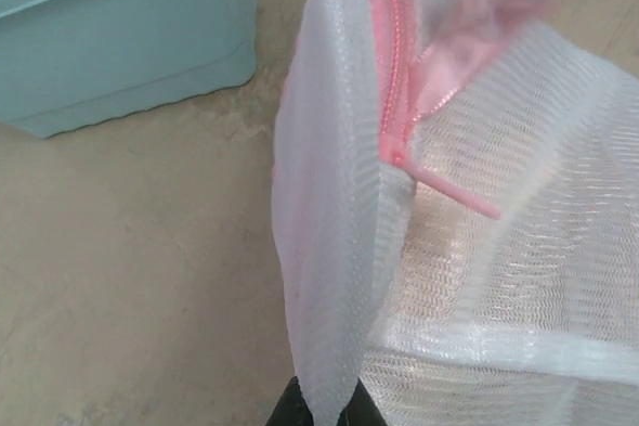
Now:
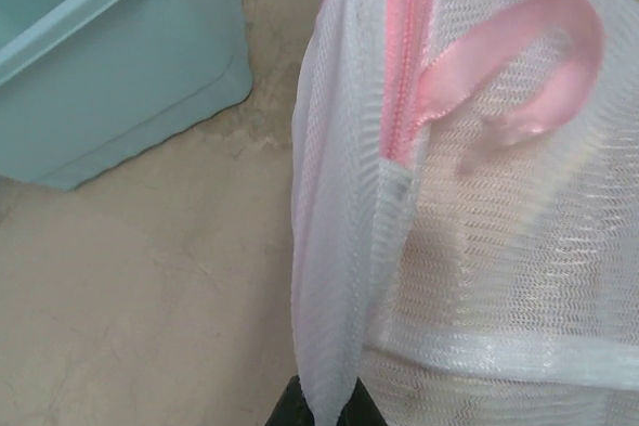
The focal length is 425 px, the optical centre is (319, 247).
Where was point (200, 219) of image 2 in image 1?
[182, 193]
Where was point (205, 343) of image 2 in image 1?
[169, 316]
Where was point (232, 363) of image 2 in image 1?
[194, 340]
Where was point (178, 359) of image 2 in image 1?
[138, 328]
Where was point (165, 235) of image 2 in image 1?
[142, 203]
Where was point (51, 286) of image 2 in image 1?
[8, 235]
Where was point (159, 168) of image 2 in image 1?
[145, 134]
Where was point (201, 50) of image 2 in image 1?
[214, 27]
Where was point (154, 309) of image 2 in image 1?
[120, 275]
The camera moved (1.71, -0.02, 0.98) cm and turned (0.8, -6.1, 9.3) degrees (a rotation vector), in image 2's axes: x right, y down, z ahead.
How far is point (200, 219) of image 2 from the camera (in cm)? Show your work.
Same point in image 1: (182, 193)
Lens distortion: small
With the camera's turn undone = (182, 193) rotated by (-0.8, 6.1, -9.3) degrees = (224, 219)
Parallax in x = 224 - 200 = 24 px
Pixels from centre = 224 - 319 = -95 px
Depth = (focal length × move right - pixels from centre × move ahead) / parallax = (425 × 1.71 - (-95) × 0.98) / 24 = (726.75 - (-93.1)) / 24 = 819.85 / 24 = 34.2 cm
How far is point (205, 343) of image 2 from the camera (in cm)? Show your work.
Same point in image 1: (169, 316)
Lens distortion: small
With the camera's turn undone = (169, 316) rotated by (-0.8, 6.1, -9.3) degrees = (231, 339)
Parallax in x = 231 - 205 = 26 px
Pixels from centre = 231 - 319 = -88 px
Depth = (focal length × move right - pixels from centre × move ahead) / parallax = (425 × 1.71 - (-88) × 0.98) / 26 = (726.75 - (-86.24)) / 26 = 812.99 / 26 = 31.3 cm
